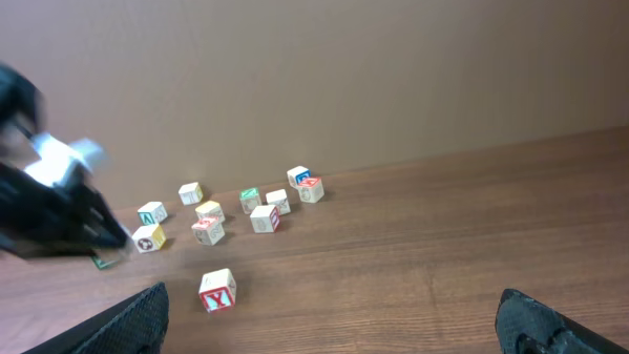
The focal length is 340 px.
Side of the cube @ (x=217, y=282) with respect to the end effector: left or right? Answer in a sentence.
To center on the cube @ (x=217, y=282), the arm must translate left.
